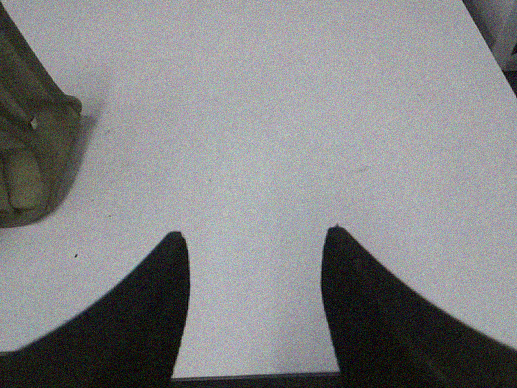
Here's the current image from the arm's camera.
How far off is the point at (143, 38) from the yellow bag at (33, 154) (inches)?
8

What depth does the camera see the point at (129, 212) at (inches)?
15

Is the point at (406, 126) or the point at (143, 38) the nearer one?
point at (406, 126)

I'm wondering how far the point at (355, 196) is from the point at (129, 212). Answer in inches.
8

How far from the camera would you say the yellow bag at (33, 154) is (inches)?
15

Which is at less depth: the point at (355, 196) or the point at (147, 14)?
point at (355, 196)

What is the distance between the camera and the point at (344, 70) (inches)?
18

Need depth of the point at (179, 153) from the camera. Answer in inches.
16

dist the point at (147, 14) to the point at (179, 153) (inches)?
9

